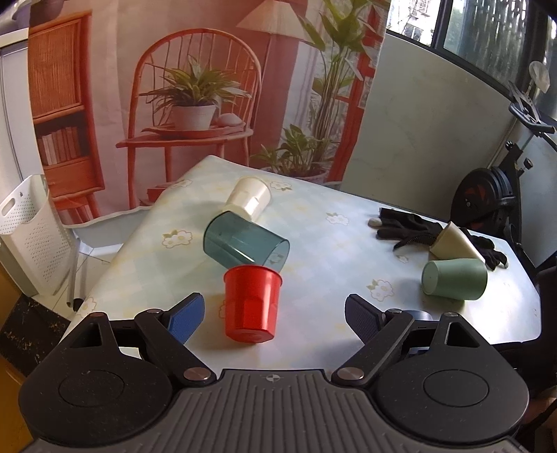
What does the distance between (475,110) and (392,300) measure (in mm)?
1477

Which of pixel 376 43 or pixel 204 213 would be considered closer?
pixel 204 213

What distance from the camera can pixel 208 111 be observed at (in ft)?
2.467

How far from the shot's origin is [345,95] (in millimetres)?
916

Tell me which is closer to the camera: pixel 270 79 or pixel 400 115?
pixel 270 79

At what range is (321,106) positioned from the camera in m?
0.914

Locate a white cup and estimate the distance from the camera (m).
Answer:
(248, 198), 0.386 m

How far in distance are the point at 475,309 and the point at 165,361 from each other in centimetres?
49.3

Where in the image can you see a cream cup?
(452,240)

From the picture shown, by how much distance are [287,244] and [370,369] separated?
262 millimetres

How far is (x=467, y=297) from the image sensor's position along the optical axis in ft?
1.091

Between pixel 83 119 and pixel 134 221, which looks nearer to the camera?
pixel 83 119

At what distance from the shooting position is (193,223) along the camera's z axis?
0.401 meters

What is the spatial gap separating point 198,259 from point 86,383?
0.306 metres

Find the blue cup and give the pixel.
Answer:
[420, 314]

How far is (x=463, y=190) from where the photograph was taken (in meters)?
1.239

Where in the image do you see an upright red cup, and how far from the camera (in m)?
[251, 303], 0.250 m

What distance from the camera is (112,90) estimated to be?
0.550 m

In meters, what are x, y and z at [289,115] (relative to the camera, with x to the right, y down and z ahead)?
(0.057, -0.445, 0.894)

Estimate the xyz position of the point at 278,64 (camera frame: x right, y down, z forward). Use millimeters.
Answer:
(15, -569, 730)

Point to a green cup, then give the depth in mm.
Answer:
[454, 278], 327 mm

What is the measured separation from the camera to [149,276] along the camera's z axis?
30.9cm

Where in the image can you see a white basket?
(31, 229)
